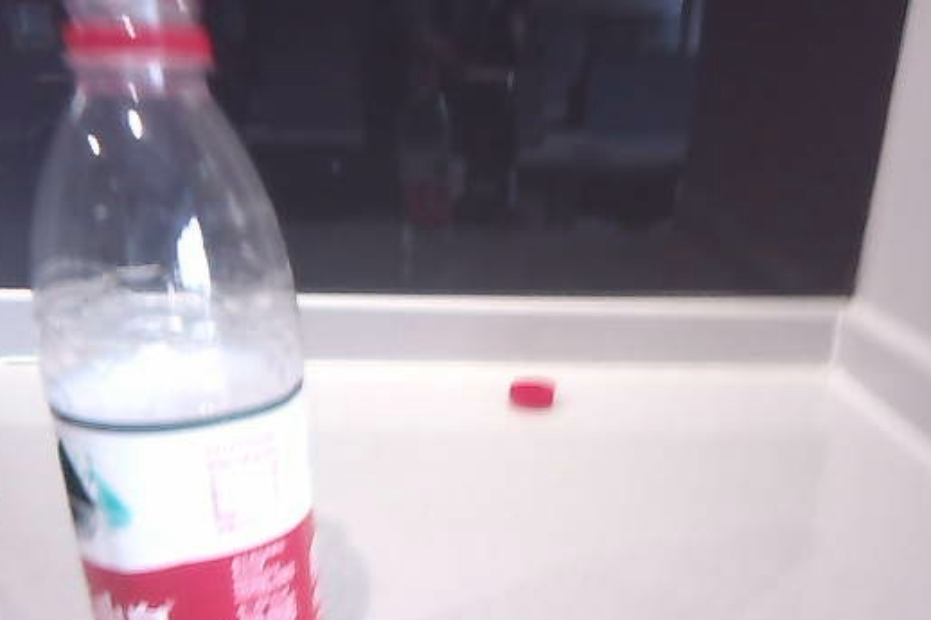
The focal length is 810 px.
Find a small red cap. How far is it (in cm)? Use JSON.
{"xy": [531, 394], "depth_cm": 58.1}
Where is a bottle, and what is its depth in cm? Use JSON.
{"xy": [160, 268], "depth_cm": 18.9}
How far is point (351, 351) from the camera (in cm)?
64.9
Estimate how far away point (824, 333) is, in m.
0.652
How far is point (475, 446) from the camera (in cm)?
51.2
